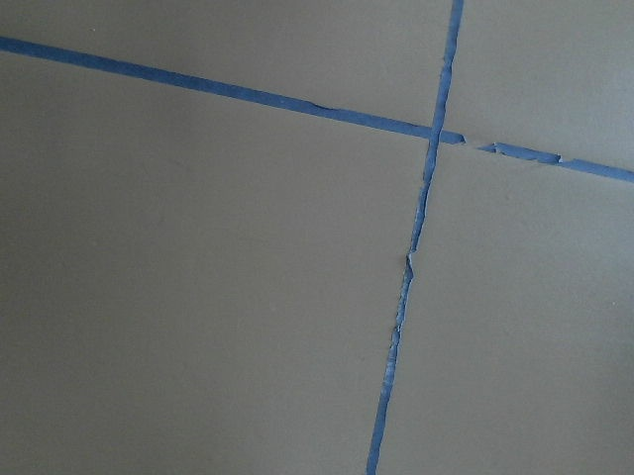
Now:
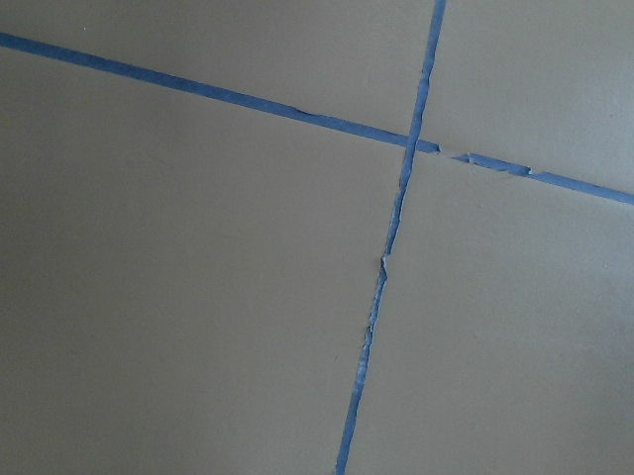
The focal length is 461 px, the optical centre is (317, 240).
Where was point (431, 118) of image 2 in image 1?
[454, 107]
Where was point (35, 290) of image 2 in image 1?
[55, 300]
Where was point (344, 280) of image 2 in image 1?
[368, 279]
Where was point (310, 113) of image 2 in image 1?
[328, 107]
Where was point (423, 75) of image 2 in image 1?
[445, 63]
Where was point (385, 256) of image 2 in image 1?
[411, 253]
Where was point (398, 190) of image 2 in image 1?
[422, 184]
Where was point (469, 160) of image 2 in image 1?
[495, 150]
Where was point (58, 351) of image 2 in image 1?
[81, 361]
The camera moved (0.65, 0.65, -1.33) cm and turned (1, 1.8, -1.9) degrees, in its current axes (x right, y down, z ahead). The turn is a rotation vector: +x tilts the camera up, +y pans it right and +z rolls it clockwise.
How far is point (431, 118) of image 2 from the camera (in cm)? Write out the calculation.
Same point in image 1: (454, 107)
Lens distortion: small
With the camera's turn undone = (454, 107) rotated by (-1, -1.8, 1.9) degrees = (442, 121)
Shift in x = 442 − 431 = 11 px
Pixels from centre = 442 − 317 = 125 px
Depth = (focal length × move right − pixels from centre × move ahead) ÷ shift = (461 × 0.65 − 125 × (-1.33)) ÷ 11 = (299.65 − (-166.25)) ÷ 11 = 465.9 ÷ 11 = 42.4 cm
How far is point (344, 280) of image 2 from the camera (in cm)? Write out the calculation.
Same point in image 1: (368, 279)
Lens distortion: small
With the camera's turn undone = (368, 279) rotated by (-1, -1.8, 1.9) degrees = (352, 288)
Shift in x = 352 − 344 = 8 px, too small to triangulate
Estimated depth ≈ 41.4 cm
